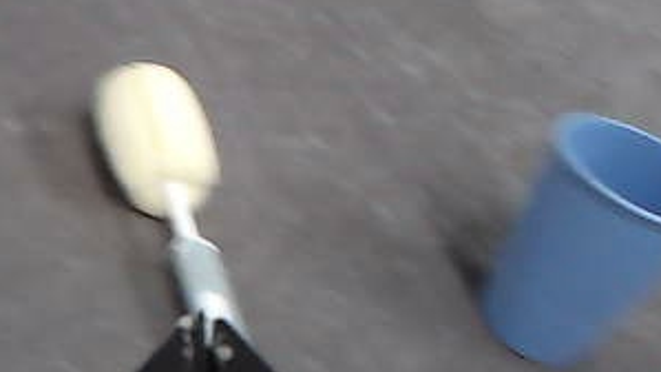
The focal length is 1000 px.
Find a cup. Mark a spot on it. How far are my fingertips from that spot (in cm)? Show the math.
Where the fingertips would meet: pixel (203, 353), depth ≈ 13.3 cm
Cup: pixel (622, 204), depth ≈ 43.7 cm
Ahead = object depth − fingertip depth = 43.7 − 13.3 = 30.4 cm
Right of the fingertips ≈ 18.1 cm
Down from the fingertips ≈ -0.3 cm
Total distance = √(ahead² + right² + down²) = √(30.4² + 18.1² + (-0.3)²) = 35.4 cm
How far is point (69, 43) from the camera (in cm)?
61.5
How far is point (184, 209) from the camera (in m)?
0.485
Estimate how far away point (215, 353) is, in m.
0.119
